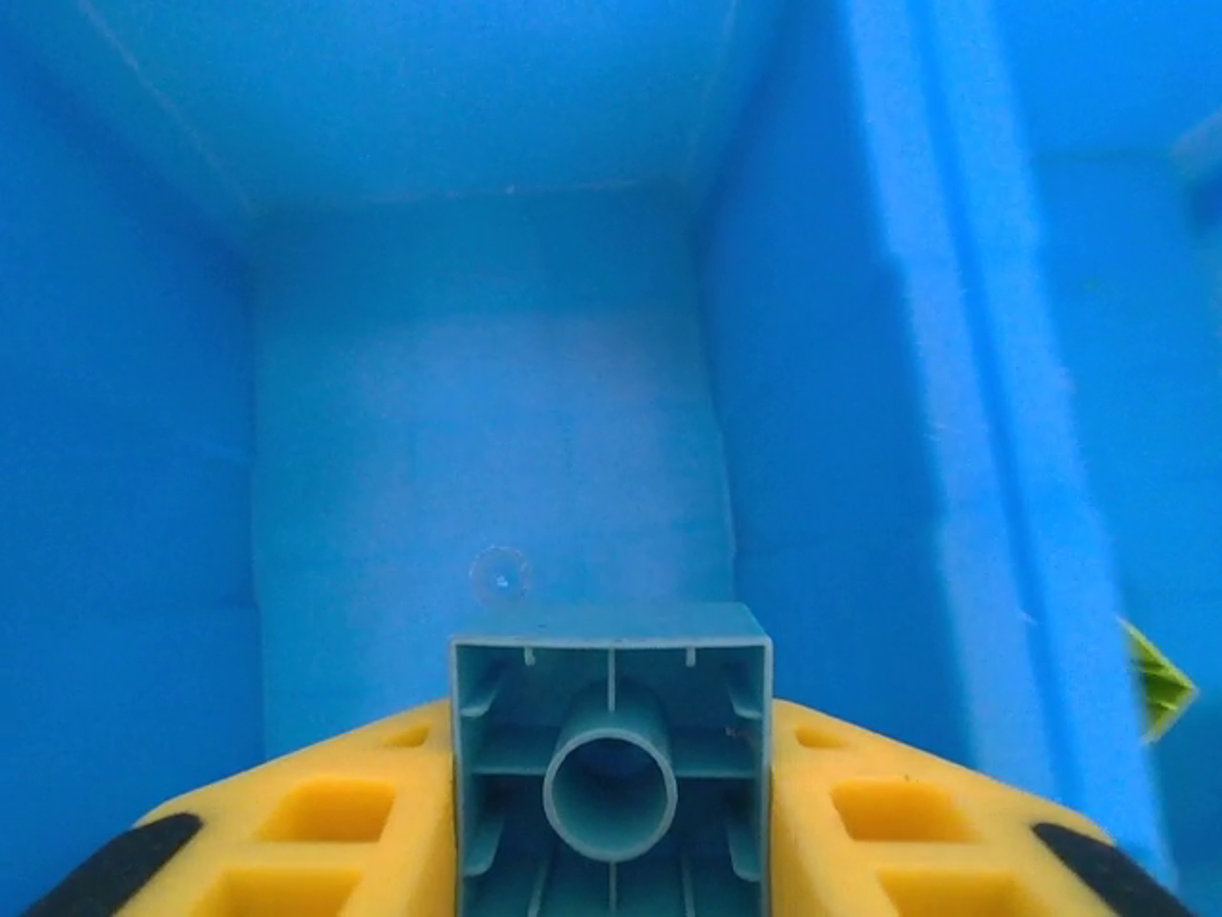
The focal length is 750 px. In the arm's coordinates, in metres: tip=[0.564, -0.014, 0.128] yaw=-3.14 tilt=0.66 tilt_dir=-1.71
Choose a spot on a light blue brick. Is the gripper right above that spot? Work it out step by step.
Light blue brick: at (611, 755)
Where the gripper would land: (611, 738)
Offset right in the picture ≈ -0.001 m
Offset up in the picture ≈ 0.000 m
Picture right, in the arm's axes = (cos(yaw), sin(yaw)) = (cos(-3.14), sin(-3.14)) = (-1.000, -0.002)
Picture up, in the arm's axes = (-sin(yaw), cos(yaw)) = (0.002, -1.000)
Move = offset right · picture right + offset up · picture up = -0.001 · (-1.000, -0.002) + 0.000 · (0.002, -1.000) = (0.001, 0.000) m
Goal = tip + move = (0.564, -0.014) + (0.001, 0.000) = (0.565, -0.014) m
Distance to move = √(0.001² + 0.000²) = 0.001 m
Lined up (within 0.02 m)? 0.001 < 0.02, so yes
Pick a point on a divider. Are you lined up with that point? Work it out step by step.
Divider: at (917, 383)
Where the gripper would land: (611, 738)
Offset right in the picture ≈ 0.043 m
Offset up in the picture ≈ 0.047 m
Picture right, in the arm's axes = (cos(yaw), sin(yaw)) = (cos(-3.14), sin(-3.14)) = (-1.000, -0.002)
Picture up, in the arm's axes = (-sin(yaw), cos(yaw)) = (0.002, -1.000)
Move = offset right · picture right + offset up · picture up = 0.043 · (-1.000, -0.002) + 0.047 · (0.002, -1.000) = (-0.043, -0.047) m
Goal = tip + move = (0.564, -0.014) + (-0.043, -0.047) = (0.521, -0.061) m
Distance to move = √((-0.043)² + (-0.047)²) = 0.064 m
Lined up (within 0.02 m)? 0.064 ≥ 0.02, so no
